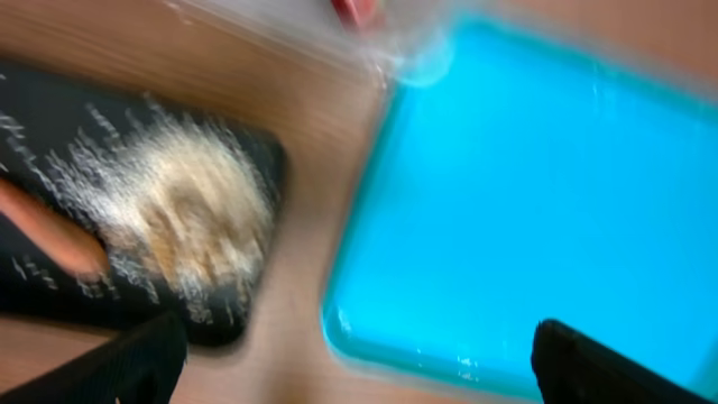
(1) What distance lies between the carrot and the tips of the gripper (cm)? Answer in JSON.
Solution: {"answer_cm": 28.0}
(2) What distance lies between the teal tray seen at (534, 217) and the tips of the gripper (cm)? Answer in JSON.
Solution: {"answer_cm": 27.1}
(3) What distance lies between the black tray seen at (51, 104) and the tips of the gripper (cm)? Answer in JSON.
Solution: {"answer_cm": 29.9}
